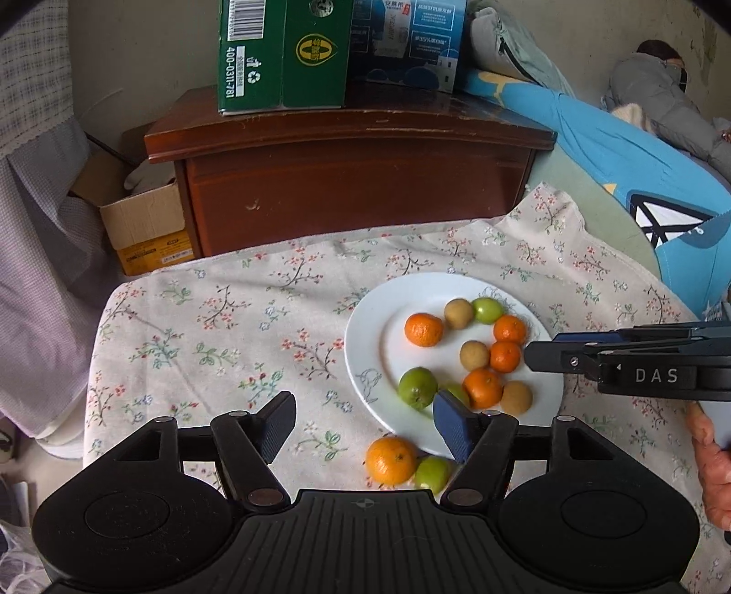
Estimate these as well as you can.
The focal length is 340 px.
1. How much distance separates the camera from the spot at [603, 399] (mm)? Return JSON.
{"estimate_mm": 271}
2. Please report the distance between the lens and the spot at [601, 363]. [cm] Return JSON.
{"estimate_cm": 12.7}
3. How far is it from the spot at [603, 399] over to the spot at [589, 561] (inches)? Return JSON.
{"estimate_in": 12.2}
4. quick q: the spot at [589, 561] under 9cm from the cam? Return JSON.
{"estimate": true}
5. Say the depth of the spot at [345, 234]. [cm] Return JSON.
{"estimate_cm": 39.2}
